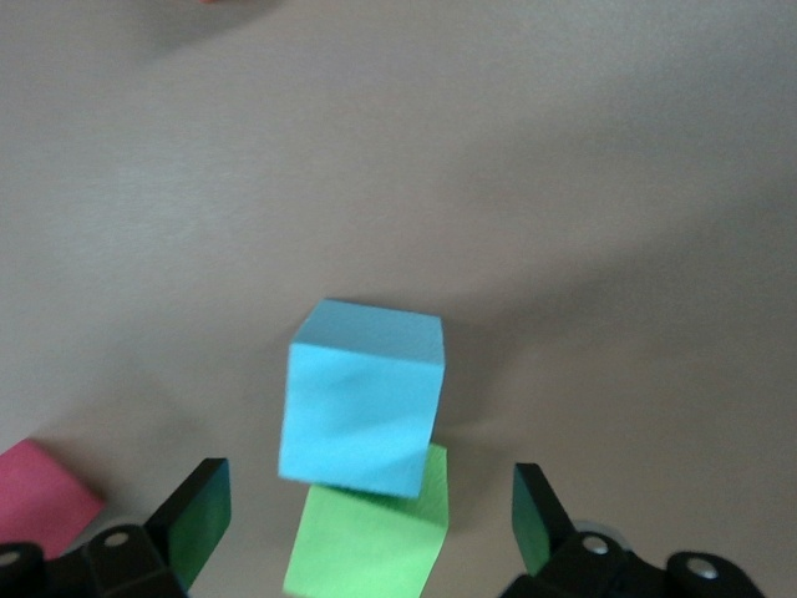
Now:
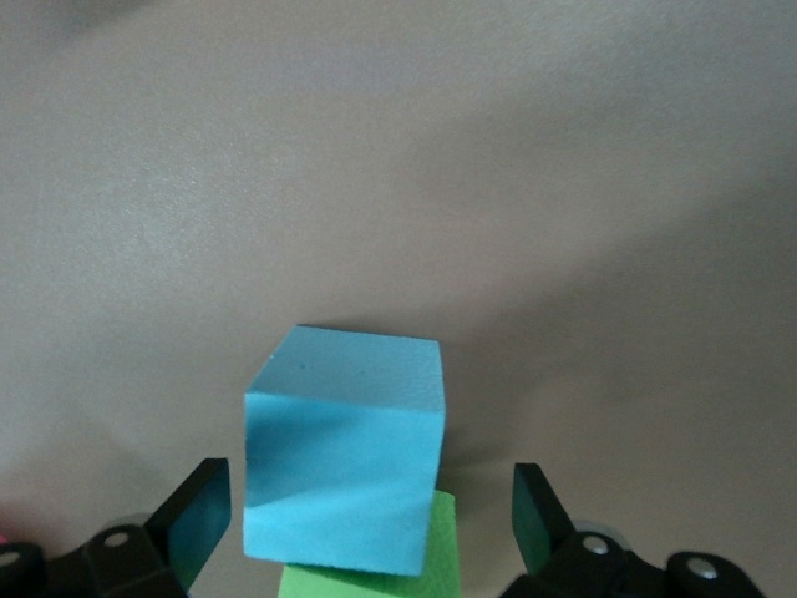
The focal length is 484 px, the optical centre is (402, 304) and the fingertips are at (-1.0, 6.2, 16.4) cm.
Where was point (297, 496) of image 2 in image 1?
[325, 428]
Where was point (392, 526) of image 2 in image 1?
[398, 455]
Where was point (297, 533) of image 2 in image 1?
[323, 458]
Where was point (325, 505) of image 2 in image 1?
[347, 436]
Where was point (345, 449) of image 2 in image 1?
[364, 391]
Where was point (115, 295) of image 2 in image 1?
[173, 267]
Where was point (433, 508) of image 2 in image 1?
[429, 457]
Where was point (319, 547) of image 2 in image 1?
[339, 470]
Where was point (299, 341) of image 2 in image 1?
[328, 310]
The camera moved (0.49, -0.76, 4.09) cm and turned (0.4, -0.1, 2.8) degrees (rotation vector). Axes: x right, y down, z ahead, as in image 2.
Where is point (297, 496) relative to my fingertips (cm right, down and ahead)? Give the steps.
Match in image 1: (325, 428)
Lens distortion: small
Corrected for the turn = (325, 428) rotated by (-0.4, 0.1, -2.8) degrees = (332, 435)
Disparity in y = 435 - 496 = -61 px
Pixels from centre = 435 - 304 = 131 px
Depth = (focal length * move down - pixels from centre * move ahead) / disparity = (484 * (-0.76) - 131 * 4.09) / (-61) = (-367.84 - 535.79) / (-61) = -903.63 / (-61) = 14.8 cm
Right of the camera = (x - centre x) * depth / focal length = (297 - 402) * 14.8 / 484 = -3.2 cm
Down from the camera = (y - centre y) * depth / focal length = (496 - 304) * 14.8 / 484 = 5.9 cm
Offset = (right, down, depth) - fingertips = (-3.2, 5.9, 14.8) - (-1.0, 6.2, 16.4) = (-2.2, -0.3, -1.6) cm
Between the fingers? maybe
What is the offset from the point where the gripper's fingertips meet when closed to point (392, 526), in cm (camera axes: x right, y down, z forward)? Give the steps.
Match in image 1: (398, 455)
Lens distortion: small
Corrected for the turn = (398, 455) rotated by (-0.4, 0.1, -2.8) degrees = (406, 459)
Disparity in y = 459 - 526 = -67 px
Pixels from centre = 459 - 304 = 155 px
Depth = (focal length * move down - pixels from centre * move ahead) / disparity = (484 * (-0.76) - 155 * 4.09) / (-67) = (-367.84 - 633.95) / (-67) = -1001.79 / (-67) = 15.0 cm
Right of the camera = (x - centre x) * depth / focal length = (392 - 402) * 15.0 / 484 = -0.3 cm
Down from the camera = (y - centre y) * depth / focal length = (526 - 304) * 15.0 / 484 = 6.9 cm
Offset = (right, down, depth) - fingertips = (-0.3, 6.9, 15.0) - (-1.0, 6.2, 16.4) = (0.7, 0.7, -1.4) cm
Between the fingers? yes
